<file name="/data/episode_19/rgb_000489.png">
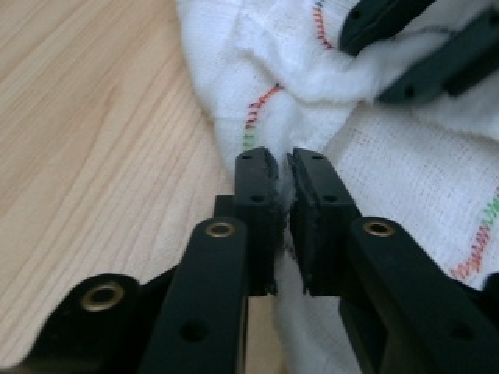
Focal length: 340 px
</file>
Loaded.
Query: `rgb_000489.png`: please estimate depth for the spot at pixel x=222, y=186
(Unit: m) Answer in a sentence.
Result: It's 0.13 m away.
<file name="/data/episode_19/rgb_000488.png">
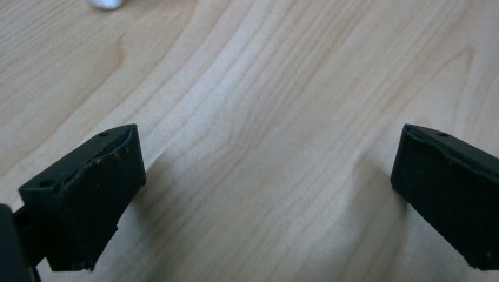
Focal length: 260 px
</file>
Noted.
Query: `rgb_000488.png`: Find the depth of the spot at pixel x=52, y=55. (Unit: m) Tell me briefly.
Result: Somewhere near 0.12 m.
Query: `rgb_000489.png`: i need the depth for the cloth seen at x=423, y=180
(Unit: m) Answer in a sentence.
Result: It's 0.10 m away.
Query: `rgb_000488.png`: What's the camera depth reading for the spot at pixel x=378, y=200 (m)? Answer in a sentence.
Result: It's roughly 0.09 m from the lens.
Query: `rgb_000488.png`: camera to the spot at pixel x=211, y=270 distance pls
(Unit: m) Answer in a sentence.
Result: The camera is 0.08 m from the spot at pixel x=211, y=270.
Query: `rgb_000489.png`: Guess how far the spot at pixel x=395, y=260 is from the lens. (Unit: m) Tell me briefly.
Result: About 0.06 m from the camera.
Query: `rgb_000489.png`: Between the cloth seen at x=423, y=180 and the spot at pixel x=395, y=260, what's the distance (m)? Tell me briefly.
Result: Somewhere around 0.05 m.
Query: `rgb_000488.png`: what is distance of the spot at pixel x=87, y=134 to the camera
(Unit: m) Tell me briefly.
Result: 0.10 m.
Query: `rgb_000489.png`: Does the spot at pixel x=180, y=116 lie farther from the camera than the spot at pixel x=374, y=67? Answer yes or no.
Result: yes
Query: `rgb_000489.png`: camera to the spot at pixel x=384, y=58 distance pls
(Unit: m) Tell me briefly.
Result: Close to 0.12 m.
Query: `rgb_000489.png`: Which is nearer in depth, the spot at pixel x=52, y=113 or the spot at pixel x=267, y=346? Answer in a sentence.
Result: The spot at pixel x=267, y=346 is the nearer one.
